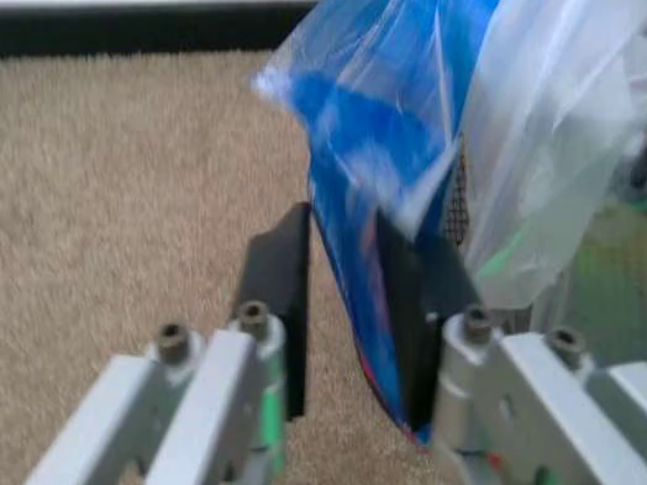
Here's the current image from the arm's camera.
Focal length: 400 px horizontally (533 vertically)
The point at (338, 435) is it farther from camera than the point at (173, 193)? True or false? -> false
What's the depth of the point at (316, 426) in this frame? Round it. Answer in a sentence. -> The camera is separated from the point at (316, 426) by 31 cm.
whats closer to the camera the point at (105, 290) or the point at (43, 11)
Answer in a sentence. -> In the depth comparison of the point at (105, 290) and the point at (43, 11), the closer one is the point at (105, 290).
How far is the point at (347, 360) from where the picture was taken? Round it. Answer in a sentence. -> Looking through the camera, the point at (347, 360) is about 33 cm away.
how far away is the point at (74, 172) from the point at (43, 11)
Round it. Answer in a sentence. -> A straight line from the point at (43, 11) to the point at (74, 172) would be 13 cm long.
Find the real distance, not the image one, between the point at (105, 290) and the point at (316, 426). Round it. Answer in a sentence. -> From the point at (105, 290) to the point at (316, 426) it is 19 cm.
